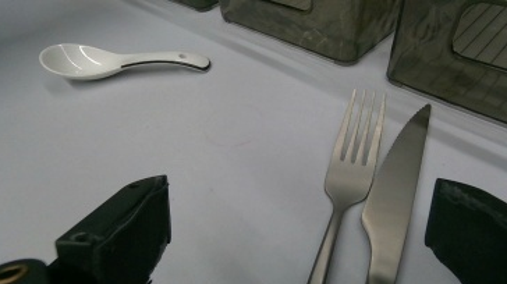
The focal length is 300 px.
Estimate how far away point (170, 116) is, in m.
0.209
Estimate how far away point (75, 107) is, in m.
0.230
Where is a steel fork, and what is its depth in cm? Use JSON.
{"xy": [350, 173], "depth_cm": 15.9}
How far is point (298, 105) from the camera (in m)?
0.199
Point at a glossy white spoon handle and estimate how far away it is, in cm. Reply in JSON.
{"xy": [185, 59], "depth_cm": 23.6}
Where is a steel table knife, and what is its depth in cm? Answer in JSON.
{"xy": [389, 202], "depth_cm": 14.5}
